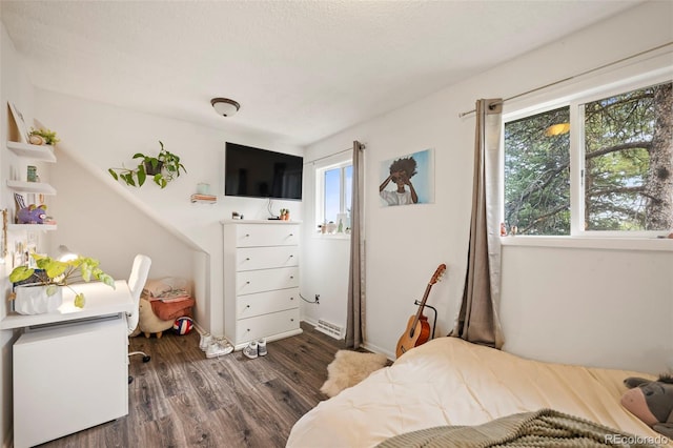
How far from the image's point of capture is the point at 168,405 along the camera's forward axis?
198 centimetres

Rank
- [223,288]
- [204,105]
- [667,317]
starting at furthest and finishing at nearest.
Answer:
[223,288] > [204,105] > [667,317]

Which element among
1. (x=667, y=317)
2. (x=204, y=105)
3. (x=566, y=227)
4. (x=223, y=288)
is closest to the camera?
(x=667, y=317)

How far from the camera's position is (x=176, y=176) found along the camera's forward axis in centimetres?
292

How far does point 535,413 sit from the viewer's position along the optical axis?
113cm

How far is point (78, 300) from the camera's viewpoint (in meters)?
1.69

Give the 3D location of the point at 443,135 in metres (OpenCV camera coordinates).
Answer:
(0.87, -0.72, 2.27)

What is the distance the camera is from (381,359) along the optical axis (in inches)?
102

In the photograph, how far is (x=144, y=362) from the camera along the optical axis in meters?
2.59

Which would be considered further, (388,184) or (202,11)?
(388,184)

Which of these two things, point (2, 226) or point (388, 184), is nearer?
point (2, 226)

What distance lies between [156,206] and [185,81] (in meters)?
1.31

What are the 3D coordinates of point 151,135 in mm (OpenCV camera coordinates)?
(-1850, -891, 2805)

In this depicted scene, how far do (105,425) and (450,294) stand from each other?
2516mm

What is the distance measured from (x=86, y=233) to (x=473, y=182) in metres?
3.97

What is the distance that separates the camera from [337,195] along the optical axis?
3531 mm

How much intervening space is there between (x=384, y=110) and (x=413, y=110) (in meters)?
0.32

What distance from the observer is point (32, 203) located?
2207mm

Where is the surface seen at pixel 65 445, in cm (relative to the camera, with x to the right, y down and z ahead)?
(-157, 129, 163)

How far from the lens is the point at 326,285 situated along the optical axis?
3459 mm

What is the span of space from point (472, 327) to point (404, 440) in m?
1.16

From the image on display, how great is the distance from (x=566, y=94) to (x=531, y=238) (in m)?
0.88

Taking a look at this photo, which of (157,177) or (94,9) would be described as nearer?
(94,9)
